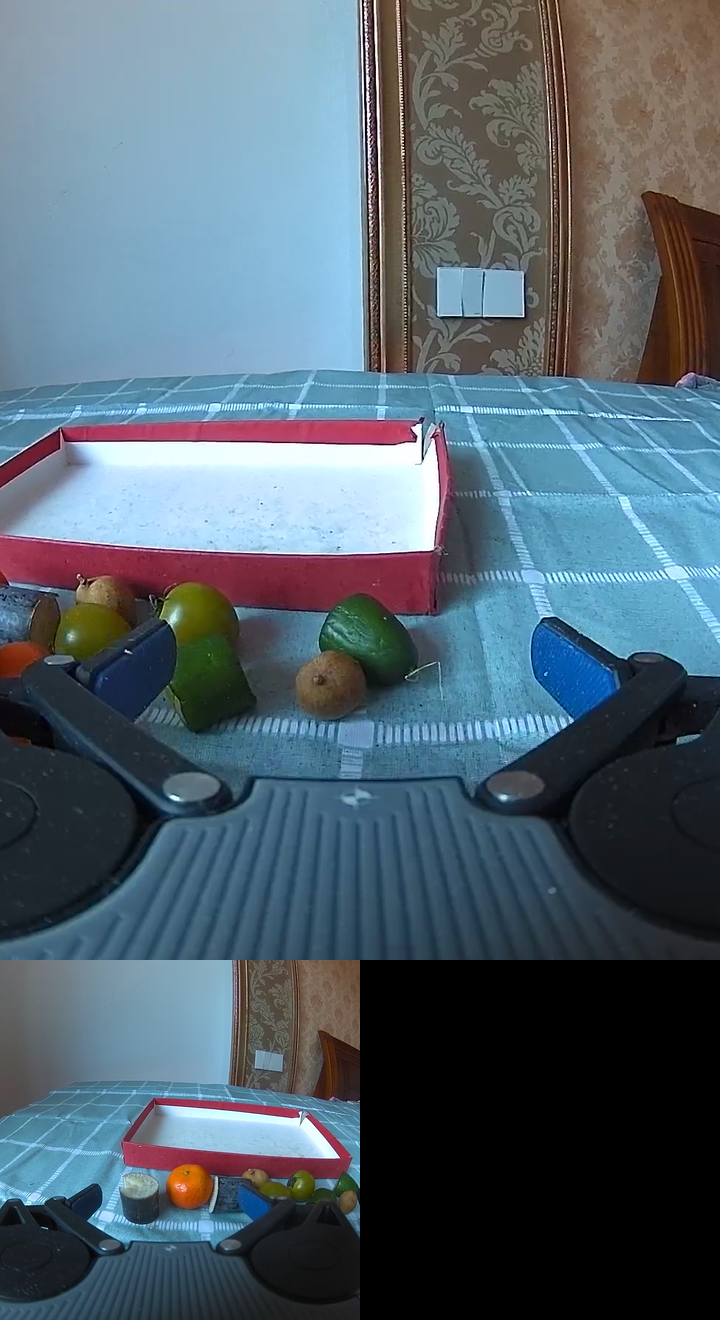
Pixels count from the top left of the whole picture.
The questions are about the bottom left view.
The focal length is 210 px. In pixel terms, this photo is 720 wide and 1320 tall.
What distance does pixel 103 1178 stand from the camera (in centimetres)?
22.1

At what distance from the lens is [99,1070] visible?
839mm

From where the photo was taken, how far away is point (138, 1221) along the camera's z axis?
168 mm

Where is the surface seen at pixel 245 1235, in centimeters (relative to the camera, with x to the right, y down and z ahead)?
(2.4, 3.5, 6.7)

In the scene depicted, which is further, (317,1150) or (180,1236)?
(317,1150)

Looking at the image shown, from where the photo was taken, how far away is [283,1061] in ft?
2.982

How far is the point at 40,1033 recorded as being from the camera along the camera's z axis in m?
0.691

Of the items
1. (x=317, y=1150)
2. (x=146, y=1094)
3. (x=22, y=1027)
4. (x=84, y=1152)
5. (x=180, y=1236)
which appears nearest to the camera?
(x=180, y=1236)

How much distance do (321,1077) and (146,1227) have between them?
1292 mm

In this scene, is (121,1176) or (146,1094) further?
(146,1094)

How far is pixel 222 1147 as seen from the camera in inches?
11.64

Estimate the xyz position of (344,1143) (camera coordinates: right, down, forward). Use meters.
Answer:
(0.353, 0.010, 0.336)

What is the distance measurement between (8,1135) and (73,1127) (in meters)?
0.146

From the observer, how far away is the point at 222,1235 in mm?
162

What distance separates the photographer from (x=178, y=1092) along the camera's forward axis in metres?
0.574

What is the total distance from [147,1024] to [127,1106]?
541 millimetres

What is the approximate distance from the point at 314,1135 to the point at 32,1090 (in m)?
1.097

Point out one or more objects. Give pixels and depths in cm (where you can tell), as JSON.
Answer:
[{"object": "shallow red box", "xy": [232, 1160], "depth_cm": 22.4}, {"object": "tangerine", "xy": [189, 1186], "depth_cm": 17.7}, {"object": "longan", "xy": [254, 1178]}]
